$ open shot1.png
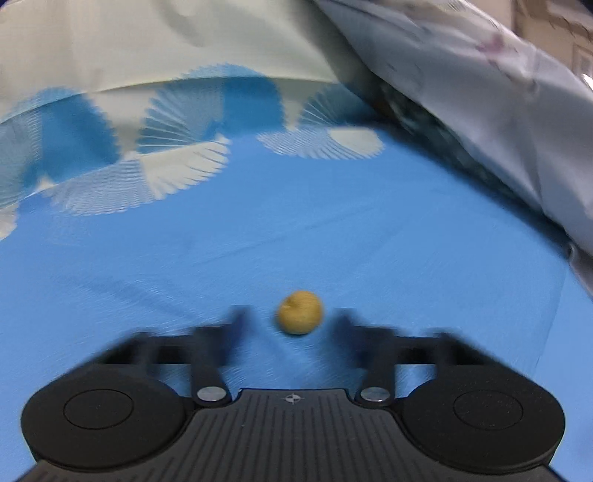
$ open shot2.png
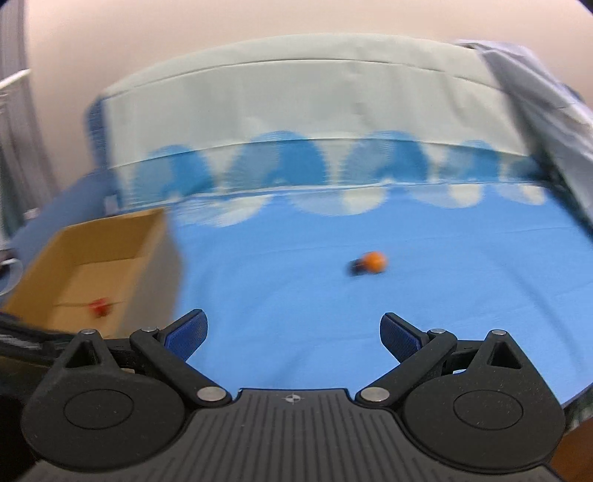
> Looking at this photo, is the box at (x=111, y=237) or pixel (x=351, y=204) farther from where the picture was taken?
pixel (x=351, y=204)
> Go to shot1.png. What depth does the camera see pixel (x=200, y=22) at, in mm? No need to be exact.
317 mm
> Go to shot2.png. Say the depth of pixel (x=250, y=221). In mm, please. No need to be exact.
639 mm
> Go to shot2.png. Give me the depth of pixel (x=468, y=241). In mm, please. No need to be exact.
509 mm
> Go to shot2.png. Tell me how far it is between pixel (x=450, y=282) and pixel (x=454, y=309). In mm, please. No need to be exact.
63 mm
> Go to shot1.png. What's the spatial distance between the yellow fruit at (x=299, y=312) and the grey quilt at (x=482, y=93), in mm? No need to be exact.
447 mm
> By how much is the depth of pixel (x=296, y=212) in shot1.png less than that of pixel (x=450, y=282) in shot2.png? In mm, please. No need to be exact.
177 mm
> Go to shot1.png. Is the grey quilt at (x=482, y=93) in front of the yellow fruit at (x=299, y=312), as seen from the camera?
nope
